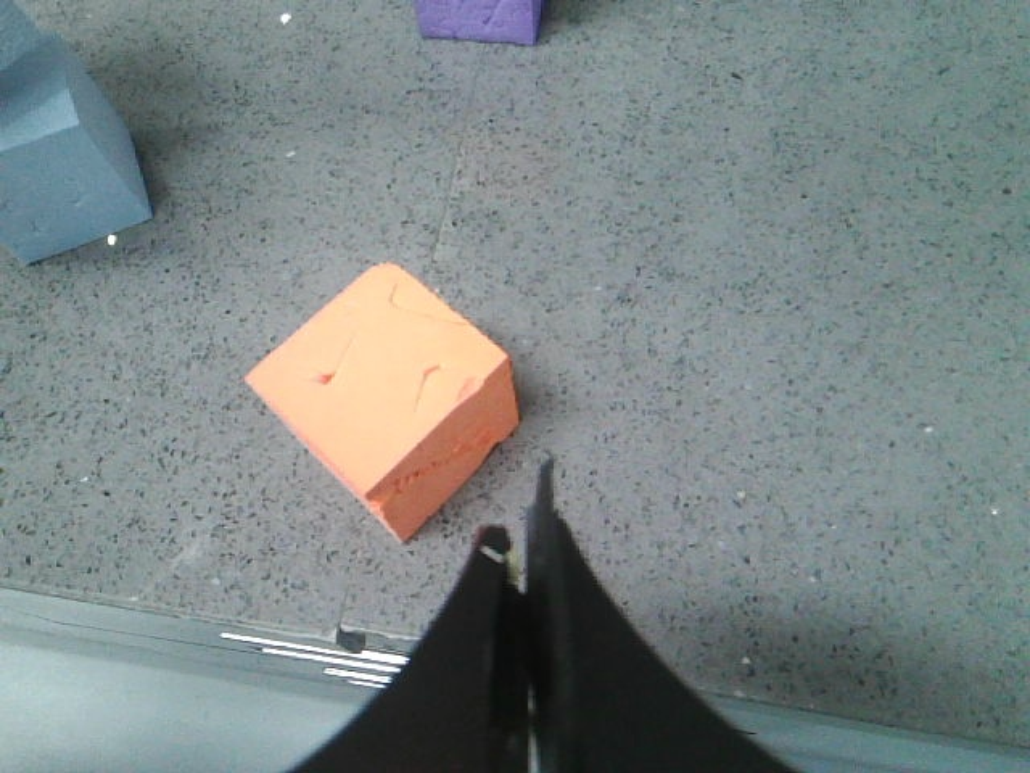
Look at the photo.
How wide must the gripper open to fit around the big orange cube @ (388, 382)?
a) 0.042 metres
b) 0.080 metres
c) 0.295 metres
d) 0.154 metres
b
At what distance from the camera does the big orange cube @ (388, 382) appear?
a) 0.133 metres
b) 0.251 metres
b
